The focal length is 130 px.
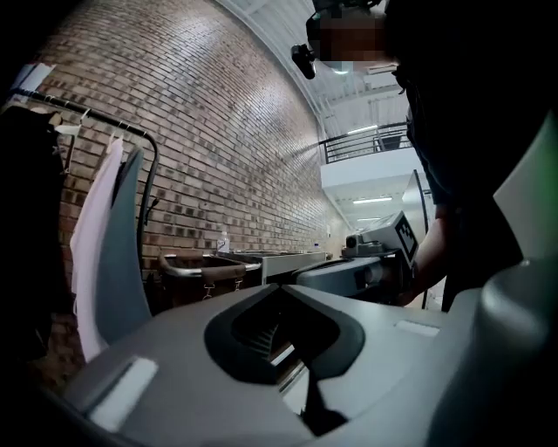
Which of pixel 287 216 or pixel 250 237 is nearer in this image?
pixel 250 237

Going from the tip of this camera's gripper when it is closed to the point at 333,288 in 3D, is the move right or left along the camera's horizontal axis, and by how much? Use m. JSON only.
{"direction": "right", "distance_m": 0.048}

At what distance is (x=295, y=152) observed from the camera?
1.96m

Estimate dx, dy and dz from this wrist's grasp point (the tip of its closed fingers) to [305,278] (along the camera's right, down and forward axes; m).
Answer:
(0.019, 0.002, 0.014)

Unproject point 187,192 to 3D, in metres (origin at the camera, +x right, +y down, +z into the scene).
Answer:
(-0.538, -0.174, 0.671)

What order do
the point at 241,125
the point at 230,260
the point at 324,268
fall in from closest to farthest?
the point at 324,268
the point at 230,260
the point at 241,125

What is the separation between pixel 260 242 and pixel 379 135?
148.17 inches

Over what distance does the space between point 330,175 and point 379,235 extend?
3.18 m

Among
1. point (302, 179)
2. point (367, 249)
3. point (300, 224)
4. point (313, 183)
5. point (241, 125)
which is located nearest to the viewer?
point (367, 249)

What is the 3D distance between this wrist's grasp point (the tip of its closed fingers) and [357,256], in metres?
0.12

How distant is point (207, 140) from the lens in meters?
0.78

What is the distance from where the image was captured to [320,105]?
339.4cm

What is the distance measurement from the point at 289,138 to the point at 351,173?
1699mm

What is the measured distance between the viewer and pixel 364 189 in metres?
2.99

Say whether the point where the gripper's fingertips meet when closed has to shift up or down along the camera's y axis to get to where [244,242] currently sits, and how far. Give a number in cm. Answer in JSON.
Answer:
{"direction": "down", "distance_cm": 10.7}

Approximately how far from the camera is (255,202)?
1.15 meters

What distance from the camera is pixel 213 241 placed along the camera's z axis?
79.6 cm

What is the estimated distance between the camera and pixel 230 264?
0.56 m

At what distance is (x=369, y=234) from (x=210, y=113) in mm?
1245

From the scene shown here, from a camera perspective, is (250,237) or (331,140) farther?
(331,140)

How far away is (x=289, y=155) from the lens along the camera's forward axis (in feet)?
5.87

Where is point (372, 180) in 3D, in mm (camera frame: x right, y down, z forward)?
(2028, -906, 2427)

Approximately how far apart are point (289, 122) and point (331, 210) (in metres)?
2.68

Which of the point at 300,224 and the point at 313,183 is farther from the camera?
the point at 313,183

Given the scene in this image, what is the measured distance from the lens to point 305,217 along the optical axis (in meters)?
2.08

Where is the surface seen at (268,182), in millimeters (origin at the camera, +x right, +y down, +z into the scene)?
(-112, -417, 1330)

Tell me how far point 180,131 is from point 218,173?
37.7 cm
